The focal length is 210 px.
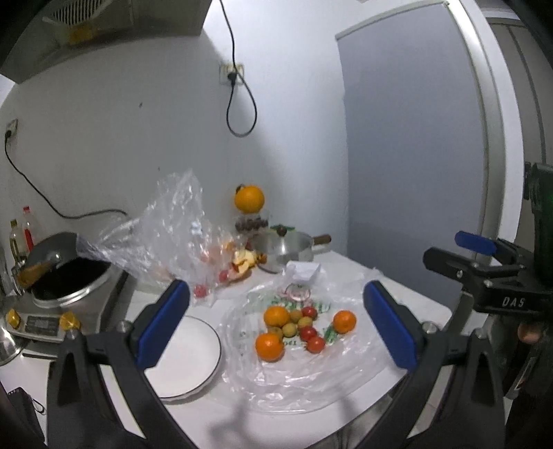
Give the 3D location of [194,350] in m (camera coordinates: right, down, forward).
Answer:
(-0.131, 0.206, 0.279)

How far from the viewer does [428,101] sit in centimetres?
38.2

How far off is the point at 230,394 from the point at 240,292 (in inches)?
10.35

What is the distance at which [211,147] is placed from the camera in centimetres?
67.9

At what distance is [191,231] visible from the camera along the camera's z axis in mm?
460

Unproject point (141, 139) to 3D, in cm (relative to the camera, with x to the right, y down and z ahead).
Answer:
(-44.5, -27.9, 56.4)

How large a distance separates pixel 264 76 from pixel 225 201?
52.7 cm

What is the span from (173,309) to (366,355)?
284mm

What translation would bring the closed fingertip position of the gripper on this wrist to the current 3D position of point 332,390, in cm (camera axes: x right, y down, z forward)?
(7.3, 17.9, 7.0)

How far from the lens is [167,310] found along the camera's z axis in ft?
0.28

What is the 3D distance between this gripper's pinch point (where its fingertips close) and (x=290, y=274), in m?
0.28

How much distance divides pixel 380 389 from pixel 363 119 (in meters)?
0.71

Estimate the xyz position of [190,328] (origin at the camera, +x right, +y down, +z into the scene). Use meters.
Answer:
(-0.148, 0.185, 0.315)

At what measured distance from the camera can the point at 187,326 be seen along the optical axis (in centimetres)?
31.9

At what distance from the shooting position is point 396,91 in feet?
1.49

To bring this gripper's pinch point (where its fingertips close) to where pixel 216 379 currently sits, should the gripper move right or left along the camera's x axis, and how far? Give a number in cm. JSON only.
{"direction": "left", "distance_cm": 8.3}

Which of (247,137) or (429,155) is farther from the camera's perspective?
(247,137)

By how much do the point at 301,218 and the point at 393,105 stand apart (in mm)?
586

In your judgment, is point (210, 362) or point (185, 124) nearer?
point (210, 362)

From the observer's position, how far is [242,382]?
0.23 m

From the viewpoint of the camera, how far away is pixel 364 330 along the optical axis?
29.7 centimetres

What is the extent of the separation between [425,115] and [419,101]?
0.151 feet

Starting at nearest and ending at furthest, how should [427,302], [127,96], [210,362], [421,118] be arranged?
[210,362], [427,302], [421,118], [127,96]

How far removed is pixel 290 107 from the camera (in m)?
0.77

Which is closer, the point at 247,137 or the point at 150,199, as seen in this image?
the point at 150,199

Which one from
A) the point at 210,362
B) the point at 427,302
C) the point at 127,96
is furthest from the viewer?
the point at 127,96

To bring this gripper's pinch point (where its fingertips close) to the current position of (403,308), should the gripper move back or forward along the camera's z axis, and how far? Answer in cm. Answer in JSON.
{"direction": "back", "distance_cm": 5.2}
